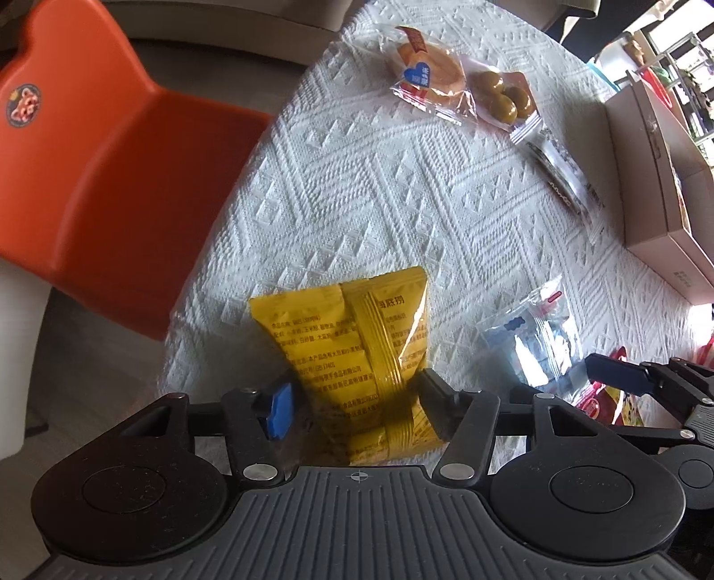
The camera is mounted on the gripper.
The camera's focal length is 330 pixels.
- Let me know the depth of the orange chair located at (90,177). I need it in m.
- about 0.336 m
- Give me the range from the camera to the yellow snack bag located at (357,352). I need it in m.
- about 0.131 m
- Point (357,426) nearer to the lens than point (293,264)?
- yes
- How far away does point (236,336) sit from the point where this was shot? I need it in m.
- about 0.159 m
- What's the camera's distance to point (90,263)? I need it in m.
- about 0.330 m
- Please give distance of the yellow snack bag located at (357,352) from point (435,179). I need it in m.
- about 0.125 m
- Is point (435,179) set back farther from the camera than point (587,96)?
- no
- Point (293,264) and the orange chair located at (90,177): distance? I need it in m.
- about 0.411 m
